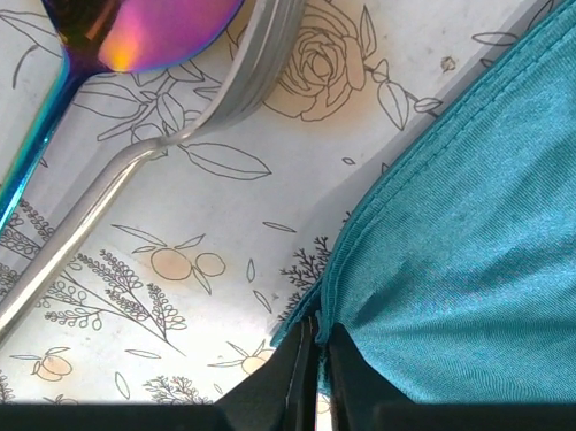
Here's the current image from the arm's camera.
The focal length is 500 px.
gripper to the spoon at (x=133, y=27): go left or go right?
That's left.
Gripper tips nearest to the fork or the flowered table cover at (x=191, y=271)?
My pick is the flowered table cover.
